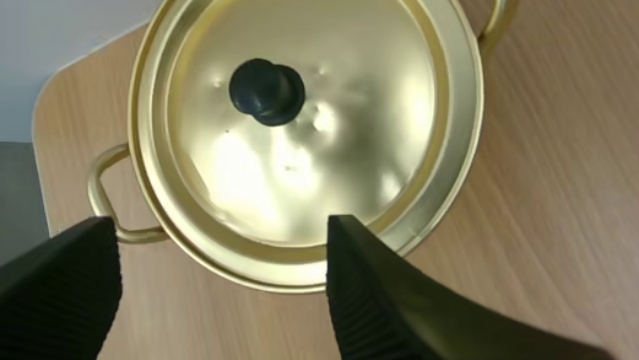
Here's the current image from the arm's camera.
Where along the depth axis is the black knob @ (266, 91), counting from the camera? 194 millimeters.
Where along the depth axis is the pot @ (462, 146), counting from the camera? 186 millimeters.
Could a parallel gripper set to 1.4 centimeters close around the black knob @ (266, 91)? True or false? False.
